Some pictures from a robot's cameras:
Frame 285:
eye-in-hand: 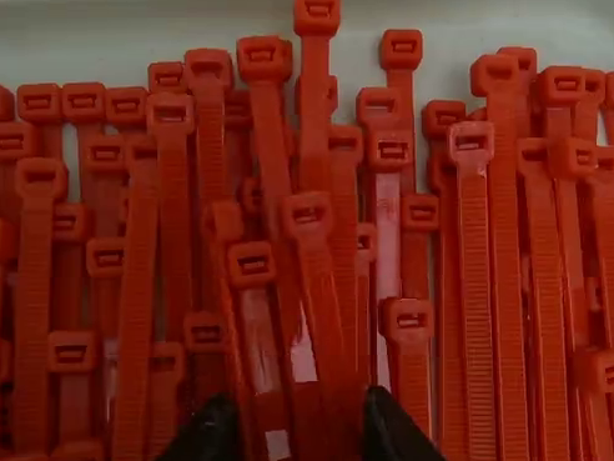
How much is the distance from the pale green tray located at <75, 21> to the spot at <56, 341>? around 6.9 cm
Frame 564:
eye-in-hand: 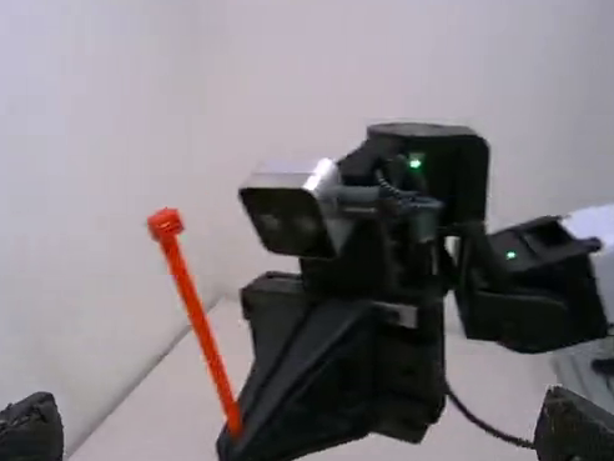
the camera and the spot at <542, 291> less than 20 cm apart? no
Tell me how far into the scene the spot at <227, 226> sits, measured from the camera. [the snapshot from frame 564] around 102.9 cm
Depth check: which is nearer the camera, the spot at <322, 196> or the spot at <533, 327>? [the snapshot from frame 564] the spot at <322, 196>
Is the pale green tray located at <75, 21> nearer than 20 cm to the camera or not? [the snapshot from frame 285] yes
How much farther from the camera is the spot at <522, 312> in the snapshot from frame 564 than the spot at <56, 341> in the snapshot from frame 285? 17.9 cm
